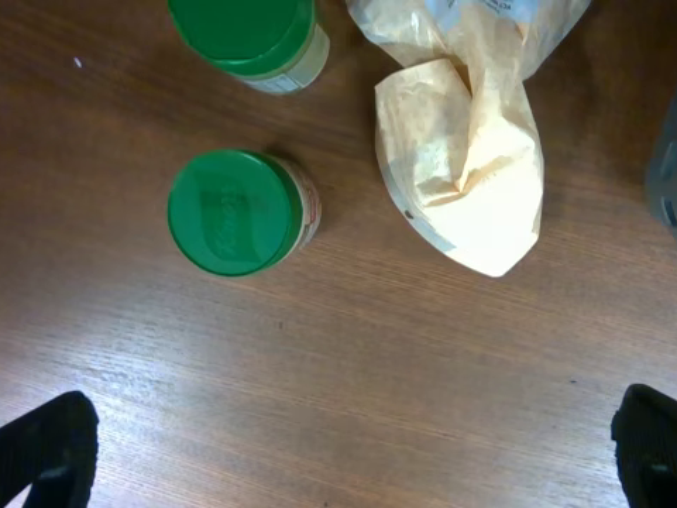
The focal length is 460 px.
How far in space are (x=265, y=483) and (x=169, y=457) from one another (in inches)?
3.03

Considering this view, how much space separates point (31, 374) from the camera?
37.1cm

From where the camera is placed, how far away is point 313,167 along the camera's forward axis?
1.023 ft

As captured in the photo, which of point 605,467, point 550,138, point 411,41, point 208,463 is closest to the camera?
point 411,41

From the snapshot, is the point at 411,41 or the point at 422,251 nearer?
the point at 411,41

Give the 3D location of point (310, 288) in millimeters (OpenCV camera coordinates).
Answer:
(-18, 24, 325)

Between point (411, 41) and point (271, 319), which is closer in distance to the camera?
point (411, 41)

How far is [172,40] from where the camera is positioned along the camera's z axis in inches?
12.41

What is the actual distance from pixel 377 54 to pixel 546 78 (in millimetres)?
109

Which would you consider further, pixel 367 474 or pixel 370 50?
pixel 367 474

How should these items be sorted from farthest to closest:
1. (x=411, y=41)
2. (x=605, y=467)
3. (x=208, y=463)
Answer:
(x=208, y=463) → (x=605, y=467) → (x=411, y=41)

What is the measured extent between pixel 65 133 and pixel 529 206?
316 millimetres

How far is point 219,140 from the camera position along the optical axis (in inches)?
12.59

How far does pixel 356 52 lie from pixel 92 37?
0.591 feet

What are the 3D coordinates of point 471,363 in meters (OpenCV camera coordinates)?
(0.094, 0.077, 0.314)

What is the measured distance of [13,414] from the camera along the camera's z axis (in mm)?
380

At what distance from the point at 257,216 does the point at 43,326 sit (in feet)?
0.765

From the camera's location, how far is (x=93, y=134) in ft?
1.096

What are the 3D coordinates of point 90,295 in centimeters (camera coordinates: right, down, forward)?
(-18.1, 3.1, 35.3)

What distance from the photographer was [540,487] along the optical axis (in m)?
0.320

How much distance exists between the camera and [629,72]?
27.0cm

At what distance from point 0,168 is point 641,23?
1.456 ft

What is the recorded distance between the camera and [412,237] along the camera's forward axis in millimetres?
308
